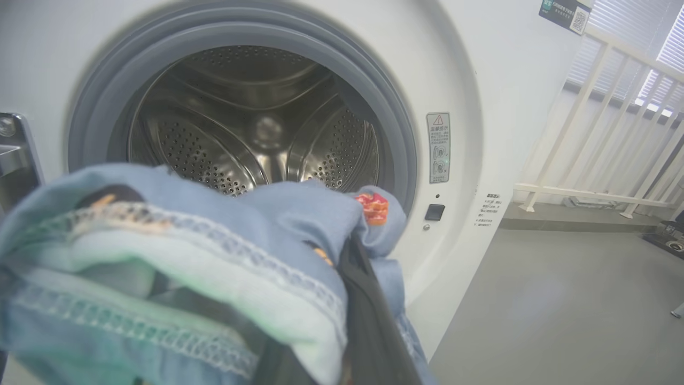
> Determine whether the spot at (628, 214) or the spot at (190, 145) is closer to the camera.
The spot at (190, 145)
> nearer the camera? the spot at (567, 62) or the spot at (82, 79)
The spot at (82, 79)
> Estimate the distance between the camera and the spot at (531, 206).
Roughly 60.6 in
> Which is farther from the spot the photo was taken from, the spot at (531, 286) or the spot at (390, 162)?
The spot at (531, 286)
